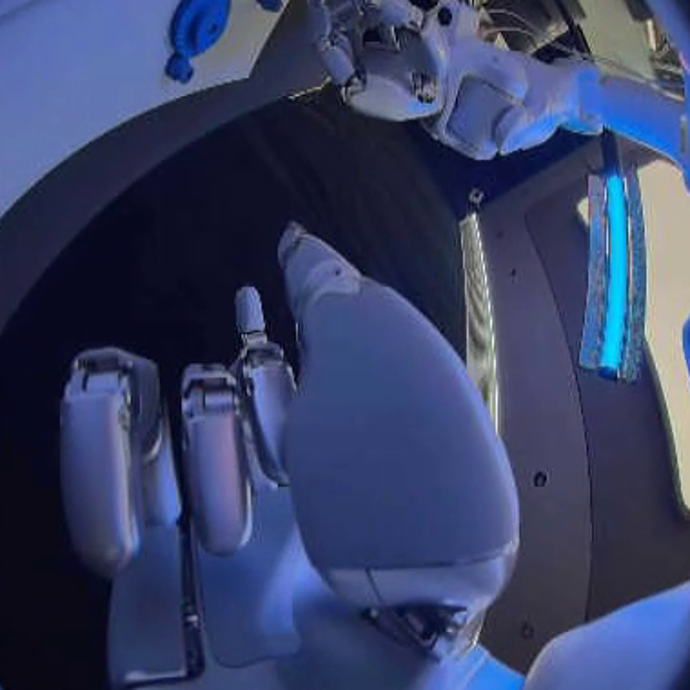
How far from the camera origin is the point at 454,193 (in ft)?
8.314

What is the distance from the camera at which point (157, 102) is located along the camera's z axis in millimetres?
149

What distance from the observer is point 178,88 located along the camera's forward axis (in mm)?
161

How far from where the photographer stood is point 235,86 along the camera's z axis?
26.7cm

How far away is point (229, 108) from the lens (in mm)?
301
